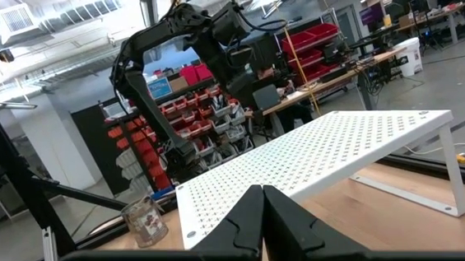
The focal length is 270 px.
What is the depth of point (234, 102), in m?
2.384
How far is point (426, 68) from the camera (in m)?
4.551
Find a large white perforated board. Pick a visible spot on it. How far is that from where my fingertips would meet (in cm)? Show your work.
Where the fingertips would meet: pixel (260, 194), depth ~ 10.9 cm
Large white perforated board: pixel (313, 156), depth ~ 32.6 cm
Ahead = object depth - fingertip depth = 32.6 - 10.9 = 21.7 cm
Right of the fingertips ~ 8.7 cm
Down from the fingertips ~ -0.9 cm
Straight-line distance = sqrt(ahead**2 + right**2 + down**2) = sqrt(21.7**2 + 8.7**2 + (-0.9)**2) = 23.4 cm
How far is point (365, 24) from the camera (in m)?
4.861
